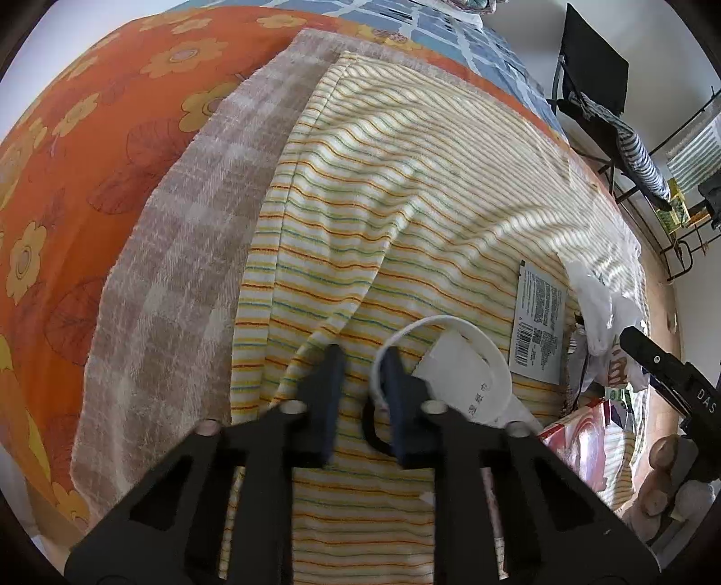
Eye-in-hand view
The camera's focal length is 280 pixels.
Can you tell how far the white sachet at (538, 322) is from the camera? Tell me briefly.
The white sachet at (538, 322) sits about 165 mm away.
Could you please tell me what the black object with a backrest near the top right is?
It is a chair with a striped cloth draped over it.
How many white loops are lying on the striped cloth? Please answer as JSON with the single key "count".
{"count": 1}
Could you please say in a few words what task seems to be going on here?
Sorting small items on a bed
